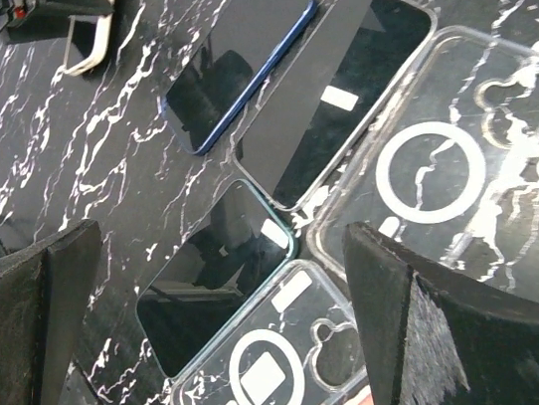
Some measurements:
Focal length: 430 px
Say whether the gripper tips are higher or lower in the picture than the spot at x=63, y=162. lower
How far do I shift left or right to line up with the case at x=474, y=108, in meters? right: 0.133 m
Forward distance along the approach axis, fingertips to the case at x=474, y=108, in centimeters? 9.1 cm
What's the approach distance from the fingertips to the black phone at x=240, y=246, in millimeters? 73 mm
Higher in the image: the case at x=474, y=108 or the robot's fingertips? the case at x=474, y=108
